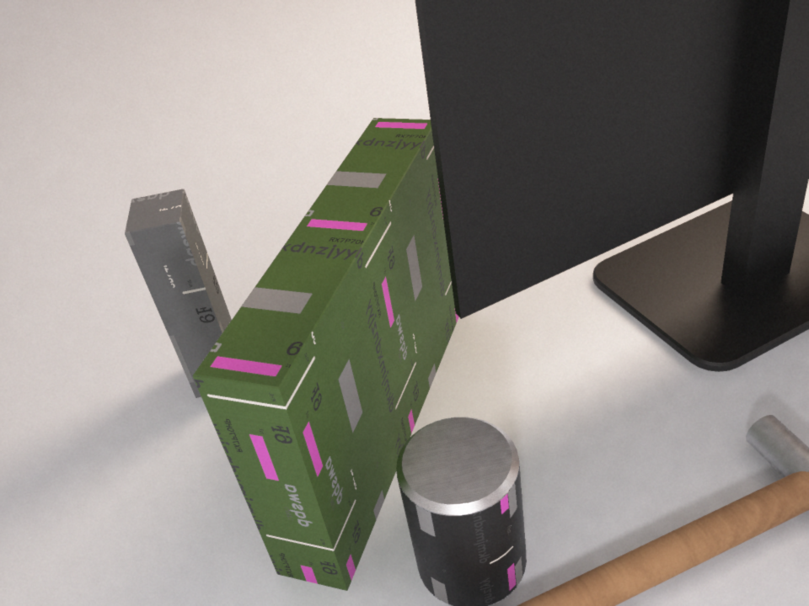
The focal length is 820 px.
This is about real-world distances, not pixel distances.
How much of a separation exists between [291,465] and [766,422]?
0.340m

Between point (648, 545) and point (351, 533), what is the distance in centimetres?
19.3

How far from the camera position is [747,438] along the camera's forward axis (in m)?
0.595

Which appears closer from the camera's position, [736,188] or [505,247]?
[505,247]

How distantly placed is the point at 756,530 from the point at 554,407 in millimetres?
177

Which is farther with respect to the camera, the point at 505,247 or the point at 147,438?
the point at 147,438

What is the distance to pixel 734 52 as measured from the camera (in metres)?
0.586

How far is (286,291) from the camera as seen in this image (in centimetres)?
49.4

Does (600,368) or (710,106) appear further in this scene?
(600,368)

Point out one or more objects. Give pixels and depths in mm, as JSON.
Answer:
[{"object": "box", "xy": [178, 275], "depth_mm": 639}]

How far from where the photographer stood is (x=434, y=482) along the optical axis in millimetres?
480

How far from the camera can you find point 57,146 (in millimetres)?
1149

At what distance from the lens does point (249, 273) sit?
85.4 cm

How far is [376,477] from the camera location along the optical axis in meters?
0.588

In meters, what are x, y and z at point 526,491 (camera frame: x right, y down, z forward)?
(0.089, 0.137, 0.600)

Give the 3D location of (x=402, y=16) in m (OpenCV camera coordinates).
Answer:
(-0.003, -0.470, 1.346)

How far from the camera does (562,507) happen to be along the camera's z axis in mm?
584

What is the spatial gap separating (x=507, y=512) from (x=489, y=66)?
266 millimetres
